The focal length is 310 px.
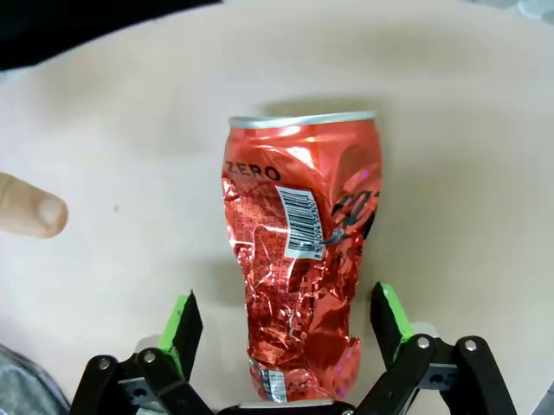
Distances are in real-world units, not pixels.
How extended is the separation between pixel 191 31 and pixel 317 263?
4.38 inches

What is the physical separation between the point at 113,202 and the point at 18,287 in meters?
0.168

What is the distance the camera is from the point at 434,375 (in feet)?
0.284

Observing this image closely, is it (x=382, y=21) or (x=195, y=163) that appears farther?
(x=195, y=163)

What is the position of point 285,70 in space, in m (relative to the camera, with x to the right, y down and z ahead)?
(0.004, -0.059, 0.120)

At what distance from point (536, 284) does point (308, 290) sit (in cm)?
13.3

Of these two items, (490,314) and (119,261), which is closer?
(490,314)

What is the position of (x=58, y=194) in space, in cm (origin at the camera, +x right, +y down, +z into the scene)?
(-13.5, -1.3, 16.5)

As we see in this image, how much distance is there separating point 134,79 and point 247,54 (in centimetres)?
5.7

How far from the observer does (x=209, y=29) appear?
11.9 cm

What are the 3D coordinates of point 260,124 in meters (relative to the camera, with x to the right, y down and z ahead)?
(-0.004, -0.028, 0.095)

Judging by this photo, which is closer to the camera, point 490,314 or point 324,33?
point 324,33

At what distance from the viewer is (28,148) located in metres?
0.160

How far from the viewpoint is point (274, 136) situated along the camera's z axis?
0.309 feet

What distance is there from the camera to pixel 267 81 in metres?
0.123

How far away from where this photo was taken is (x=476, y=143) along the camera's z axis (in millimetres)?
114

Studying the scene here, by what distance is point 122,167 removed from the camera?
150 millimetres

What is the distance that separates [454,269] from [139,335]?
19.3cm

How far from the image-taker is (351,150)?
0.311 ft

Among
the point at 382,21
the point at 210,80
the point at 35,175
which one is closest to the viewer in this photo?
the point at 382,21

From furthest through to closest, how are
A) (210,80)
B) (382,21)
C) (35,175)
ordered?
(35,175), (210,80), (382,21)

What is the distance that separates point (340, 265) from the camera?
109 mm

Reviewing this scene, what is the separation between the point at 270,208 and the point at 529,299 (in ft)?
0.502
